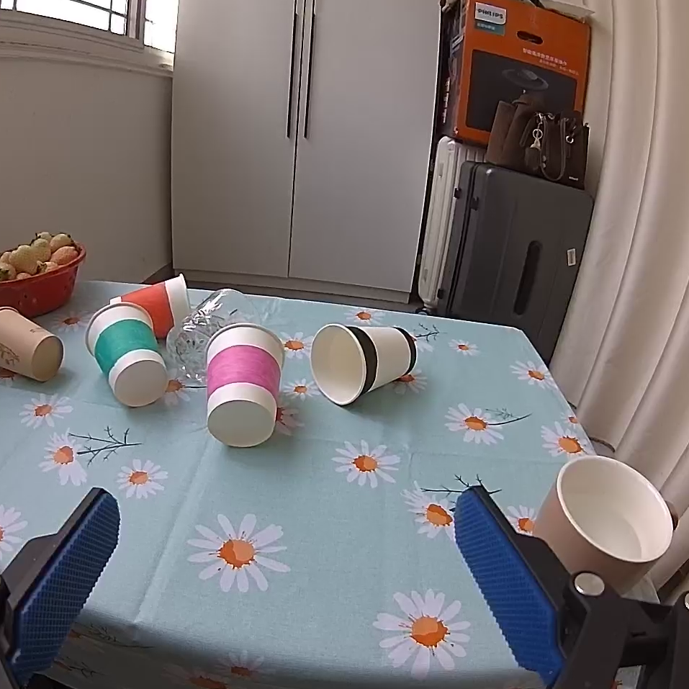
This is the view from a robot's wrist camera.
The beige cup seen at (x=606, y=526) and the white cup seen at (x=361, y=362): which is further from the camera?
The white cup
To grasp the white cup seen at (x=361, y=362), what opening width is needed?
6.7 centimeters
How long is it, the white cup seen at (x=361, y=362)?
10.6 centimeters
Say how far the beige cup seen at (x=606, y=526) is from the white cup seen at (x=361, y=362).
25.1 centimeters
